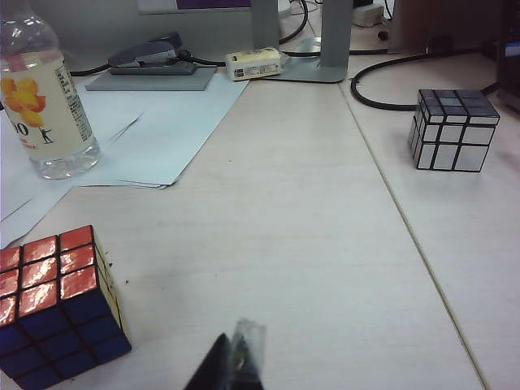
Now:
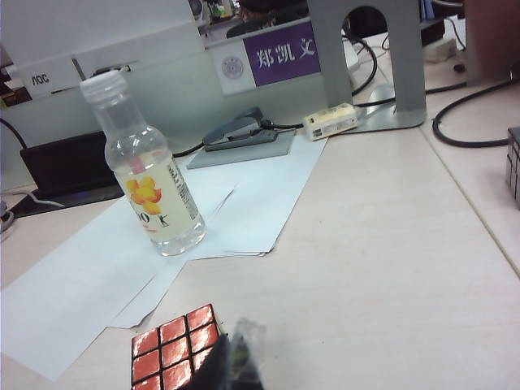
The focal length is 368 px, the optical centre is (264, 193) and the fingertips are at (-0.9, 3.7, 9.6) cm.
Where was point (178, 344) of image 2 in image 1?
[44, 264]
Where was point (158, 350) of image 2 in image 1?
[17, 270]
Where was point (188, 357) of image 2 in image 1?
[55, 278]
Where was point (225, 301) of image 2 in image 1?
[114, 230]
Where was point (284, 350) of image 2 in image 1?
[173, 282]
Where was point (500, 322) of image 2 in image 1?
[388, 263]
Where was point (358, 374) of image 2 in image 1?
[248, 306]
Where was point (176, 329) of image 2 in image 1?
[44, 249]
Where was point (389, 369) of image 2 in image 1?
[279, 302]
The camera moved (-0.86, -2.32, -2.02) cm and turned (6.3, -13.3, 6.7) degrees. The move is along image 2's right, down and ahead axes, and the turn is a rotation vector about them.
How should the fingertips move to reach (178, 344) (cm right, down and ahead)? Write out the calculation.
In image 1: (44, 264)
Lens distortion: small
Corrected for the turn = (44, 264) rotated by (-6.3, 13.3, -6.7) degrees = (154, 317)
Parallax in y = 317 − 344 = -27 px
Pixels from centre = 317 − 193 = 124 px
Depth = (focal length × move down − pixels from centre × move ahead) / parallax = (368 × (-2.32) − 124 × (-2.02)) / (-27) = (-853.76 − (-250.48)) / (-27) = -603.28 / (-27) = 22.3 cm
Right of the camera = (x − centre x) × depth / focal length = (178 − 264) × 22.3 / 368 = -5.2 cm
Down from the camera = (y − centre y) × depth / focal length = (344 − 193) × 22.3 / 368 = 9.2 cm
Offset = (right, down, depth) − fingertips = (-5.2, 9.2, 22.3) − (-0.9, 3.7, 9.6) = (-4.3, 5.5, 12.7) cm
Would closing now pinch that exact spot? no
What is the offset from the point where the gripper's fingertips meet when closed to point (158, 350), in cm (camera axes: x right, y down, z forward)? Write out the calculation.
In image 1: (17, 270)
Lens distortion: small
Corrected for the turn = (17, 270) rotated by (-6.3, 13.3, -6.7) degrees = (132, 324)
Parallax in x = 132 − 158 = -26 px
Pixels from centre = 132 − 264 = -132 px
Depth = (focal length × move right − pixels from centre × move ahead) / parallax = (368 × (-0.86) − (-132) × (-2.02)) / (-26) = (-316.48 − 266.64) / (-26) = -583.12 / (-26) = 22.4 cm
Right of the camera = (x − centre x) × depth / focal length = (158 − 264) × 22.4 / 368 = -6.5 cm
Down from the camera = (y − centre y) × depth / focal length = (350 − 193) × 22.4 / 368 = 9.6 cm
Offset = (right, down, depth) − fingertips = (-6.5, 9.6, 22.4) − (-0.9, 3.7, 9.6) = (-5.6, 5.9, 12.8) cm
Would closing now pinch that exact spot? no
